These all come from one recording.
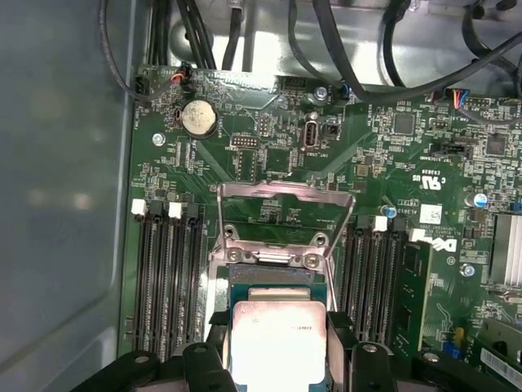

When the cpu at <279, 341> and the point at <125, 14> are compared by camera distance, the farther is the point at <125, 14>.
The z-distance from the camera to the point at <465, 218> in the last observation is 7.8 in.
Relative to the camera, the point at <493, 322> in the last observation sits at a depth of 6.7 in.
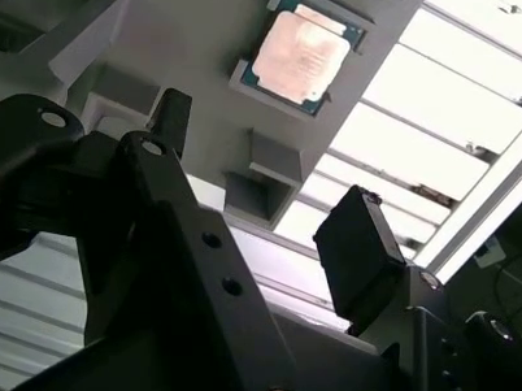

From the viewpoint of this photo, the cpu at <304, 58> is 10.9 in away.
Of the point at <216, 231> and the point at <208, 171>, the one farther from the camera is the point at <208, 171>.
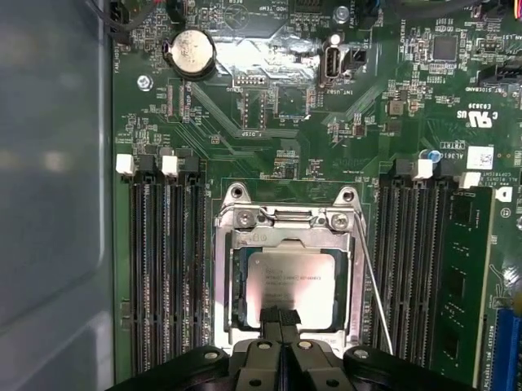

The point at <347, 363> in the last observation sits 4.2 in from the camera.
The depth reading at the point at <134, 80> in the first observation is 7.5 in.
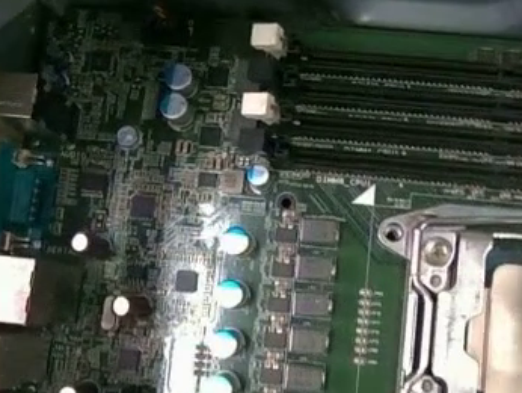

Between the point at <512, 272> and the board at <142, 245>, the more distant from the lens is the board at <142, 245>.
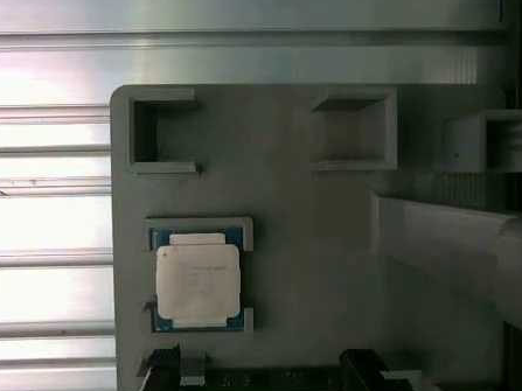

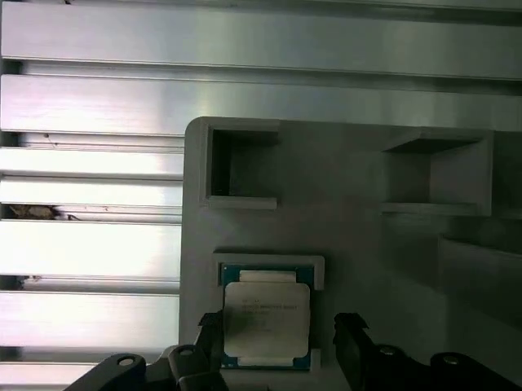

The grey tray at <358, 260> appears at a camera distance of 6.9 in.
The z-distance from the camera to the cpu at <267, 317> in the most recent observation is 6.3 in.
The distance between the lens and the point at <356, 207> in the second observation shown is 5.8 in.
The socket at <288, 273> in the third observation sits 6.3 in from the camera.
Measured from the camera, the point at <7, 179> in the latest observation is 7.0 in away.
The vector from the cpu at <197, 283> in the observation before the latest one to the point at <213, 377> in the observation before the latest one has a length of 2.1 in.
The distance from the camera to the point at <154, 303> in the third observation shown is 6.5 in.
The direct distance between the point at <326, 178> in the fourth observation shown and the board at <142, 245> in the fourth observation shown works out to 2.3 in.
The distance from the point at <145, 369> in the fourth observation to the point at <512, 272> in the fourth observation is 4.3 in.
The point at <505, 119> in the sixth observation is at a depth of 7.2 in.
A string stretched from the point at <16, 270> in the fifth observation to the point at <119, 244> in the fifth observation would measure 2.4 in.
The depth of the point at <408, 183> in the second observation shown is 13.6 in.
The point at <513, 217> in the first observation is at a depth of 7.4 in.
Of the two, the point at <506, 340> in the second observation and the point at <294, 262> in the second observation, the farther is the point at <294, 262> in the second observation.
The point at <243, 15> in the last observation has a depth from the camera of 7.0 in.
